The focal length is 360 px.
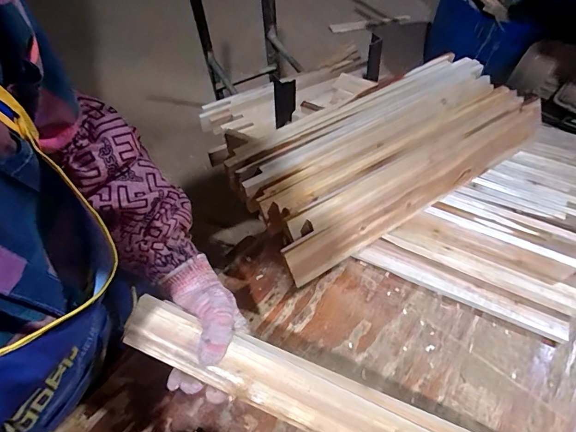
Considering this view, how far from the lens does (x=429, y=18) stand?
1928 mm

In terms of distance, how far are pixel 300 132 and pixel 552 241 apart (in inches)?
16.51

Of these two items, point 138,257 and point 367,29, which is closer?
point 138,257

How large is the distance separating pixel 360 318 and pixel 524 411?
229 millimetres

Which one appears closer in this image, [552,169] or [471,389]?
[471,389]

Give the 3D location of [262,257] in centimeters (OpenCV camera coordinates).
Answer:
(-4.2, 6.9, 59.9)

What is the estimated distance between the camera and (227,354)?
393mm

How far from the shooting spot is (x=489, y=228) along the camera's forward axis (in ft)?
1.800

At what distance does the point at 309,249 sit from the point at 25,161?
33.4cm

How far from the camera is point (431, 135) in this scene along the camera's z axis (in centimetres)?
58.6

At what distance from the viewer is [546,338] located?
50.7 centimetres

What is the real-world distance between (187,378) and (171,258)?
13.3 cm

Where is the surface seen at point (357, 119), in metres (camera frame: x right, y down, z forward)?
(0.121, -0.168, 0.630)

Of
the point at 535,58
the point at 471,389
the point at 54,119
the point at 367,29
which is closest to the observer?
the point at 54,119

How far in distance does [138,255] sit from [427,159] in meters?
0.435

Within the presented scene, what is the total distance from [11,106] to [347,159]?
1.439ft

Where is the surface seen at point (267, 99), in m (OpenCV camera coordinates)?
(-0.062, -0.348, 1.078)

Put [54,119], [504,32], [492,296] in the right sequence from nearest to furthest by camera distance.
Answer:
1. [54,119]
2. [492,296]
3. [504,32]

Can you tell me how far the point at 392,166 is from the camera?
1.818ft

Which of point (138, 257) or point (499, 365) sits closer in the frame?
point (138, 257)

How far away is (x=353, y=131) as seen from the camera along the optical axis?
0.614 meters

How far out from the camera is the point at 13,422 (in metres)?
0.355

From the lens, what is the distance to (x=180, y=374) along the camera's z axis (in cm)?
40.0
